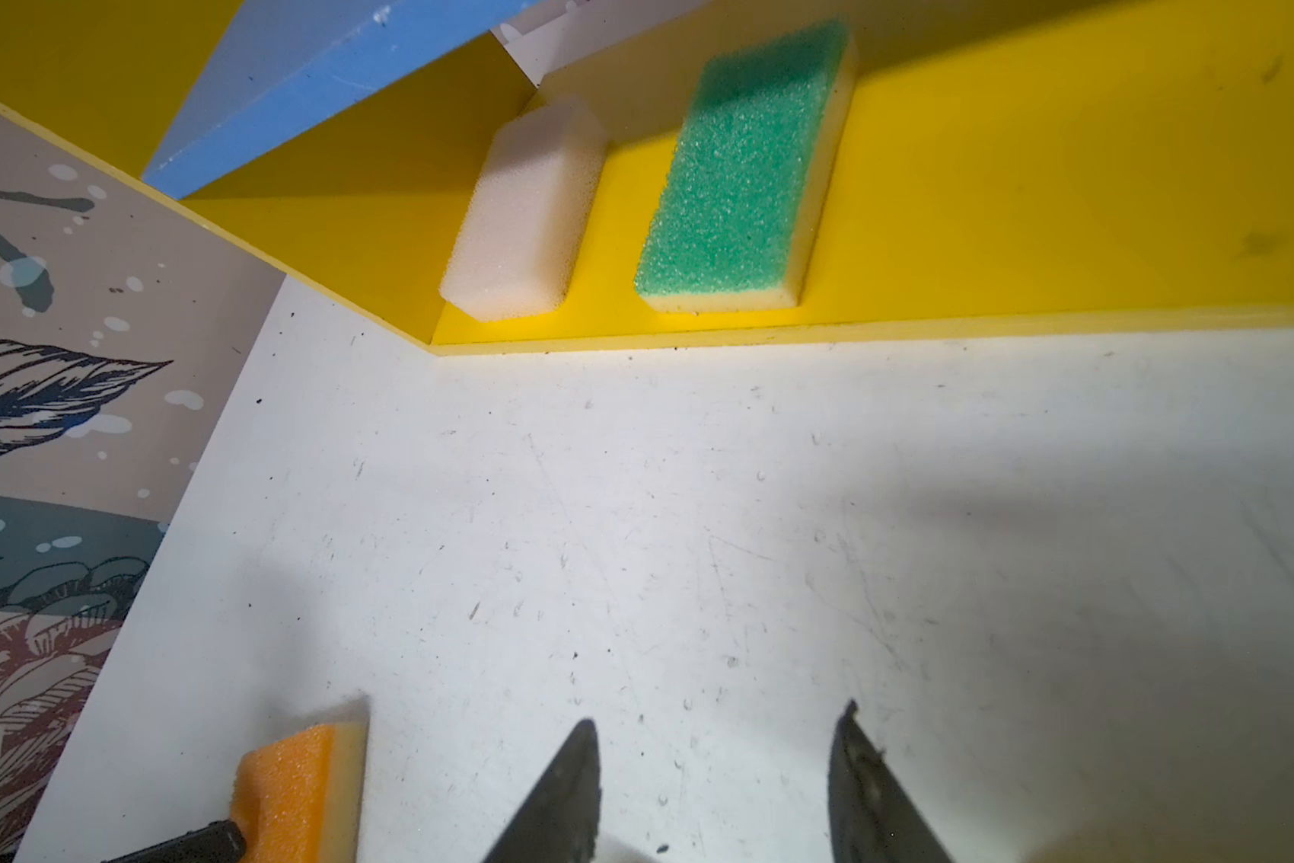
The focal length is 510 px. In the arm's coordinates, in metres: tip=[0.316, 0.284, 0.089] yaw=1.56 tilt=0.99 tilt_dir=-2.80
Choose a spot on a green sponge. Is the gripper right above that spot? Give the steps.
Green sponge: at (728, 242)
Spot straight below the gripper: (826, 727)
Gap right in the image ≈ -0.013 m
Gap up in the image ≈ 0.158 m
Image right, in the arm's axes = (cos(yaw), sin(yaw)) = (cos(1.56), sin(1.56)) = (0.011, 1.000)
Image up, in the arm's axes = (-sin(yaw), cos(yaw)) = (-1.000, 0.011)
Move = gap right × image right + gap up × image up = -0.013 × (0.011, 1.000) + 0.158 × (-1.000, 0.011) = (-0.158, -0.011) m
New position = tip + move = (0.316, 0.284) + (-0.158, -0.011) = (0.158, 0.273) m
Length of the move = √((-0.158)² + (-0.011)²) = 0.158 m
Lined up (within 0.02 m)? 0.158 ≥ 0.02, so no
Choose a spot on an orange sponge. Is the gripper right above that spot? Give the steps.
Orange sponge: at (298, 782)
Spot straight below the gripper: (826, 727)
Gap right in the image ≈ -0.245 m
Gap up in the image ≈ -0.024 m
Image right, in the arm's axes = (cos(yaw), sin(yaw)) = (cos(1.56), sin(1.56)) = (0.011, 1.000)
Image up, in the arm's axes = (-sin(yaw), cos(yaw)) = (-1.000, 0.011)
Move = gap right × image right + gap up × image up = -0.245 × (0.011, 1.000) + (-0.024) × (-1.000, 0.011) = (0.021, -0.245) m
New position = tip + move = (0.316, 0.284) + (0.021, -0.245) = (0.337, 0.039) m
Length of the move = √(0.021² + (-0.245)²) = 0.246 m
Lined up (within 0.02 m)? 0.246 ≥ 0.02, so no
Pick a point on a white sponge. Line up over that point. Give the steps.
White sponge: at (515, 249)
Spot straight below the gripper: (826, 727)
Gap right in the image ≈ -0.125 m
Gap up in the image ≈ 0.199 m
Image right, in the arm's axes = (cos(yaw), sin(yaw)) = (cos(1.56), sin(1.56)) = (0.011, 1.000)
Image up, in the arm's axes = (-sin(yaw), cos(yaw)) = (-1.000, 0.011)
Move = gap right × image right + gap up × image up = -0.125 × (0.011, 1.000) + 0.199 × (-1.000, 0.011) = (-0.200, -0.123) m
New position = tip + move = (0.316, 0.284) + (-0.200, -0.123) = (0.116, 0.161) m
Length of the move = √((-0.200)² + (-0.123)²) = 0.235 m
Lined up before the move (within 0.02 m)? 0.235 ≥ 0.02, so no
